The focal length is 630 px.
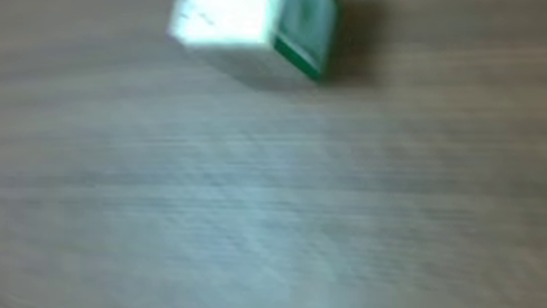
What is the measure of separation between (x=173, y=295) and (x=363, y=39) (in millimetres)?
93

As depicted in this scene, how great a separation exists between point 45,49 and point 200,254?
11.7 centimetres

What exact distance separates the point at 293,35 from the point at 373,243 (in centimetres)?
5.9

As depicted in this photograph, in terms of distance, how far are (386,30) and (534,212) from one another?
66 mm

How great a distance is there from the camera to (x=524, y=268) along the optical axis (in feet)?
0.458

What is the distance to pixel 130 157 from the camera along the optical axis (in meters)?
0.214

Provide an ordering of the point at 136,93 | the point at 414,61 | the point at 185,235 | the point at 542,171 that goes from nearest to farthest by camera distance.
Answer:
the point at 542,171 → the point at 414,61 → the point at 185,235 → the point at 136,93

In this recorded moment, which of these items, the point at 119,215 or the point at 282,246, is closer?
the point at 282,246

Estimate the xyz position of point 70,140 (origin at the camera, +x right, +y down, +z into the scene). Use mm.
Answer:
(-71, -5, 231)

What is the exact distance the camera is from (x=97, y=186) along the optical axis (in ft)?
0.713

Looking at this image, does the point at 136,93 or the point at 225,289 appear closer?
the point at 225,289

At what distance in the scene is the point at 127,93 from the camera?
0.732 ft

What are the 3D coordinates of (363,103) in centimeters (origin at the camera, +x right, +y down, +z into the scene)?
(2.5, -1.4, 17.4)

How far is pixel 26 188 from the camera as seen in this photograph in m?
0.236

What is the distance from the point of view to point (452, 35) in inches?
6.50

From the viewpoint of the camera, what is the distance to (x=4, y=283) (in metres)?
0.228

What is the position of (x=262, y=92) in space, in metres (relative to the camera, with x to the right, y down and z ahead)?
(-0.003, -0.019, 0.193)

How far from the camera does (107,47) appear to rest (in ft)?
0.773

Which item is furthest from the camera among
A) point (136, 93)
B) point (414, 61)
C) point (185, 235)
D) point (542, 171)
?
point (136, 93)

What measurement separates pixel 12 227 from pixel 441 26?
164mm

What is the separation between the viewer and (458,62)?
0.532ft

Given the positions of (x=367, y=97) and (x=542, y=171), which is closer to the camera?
(x=542, y=171)

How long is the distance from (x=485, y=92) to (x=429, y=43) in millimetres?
22
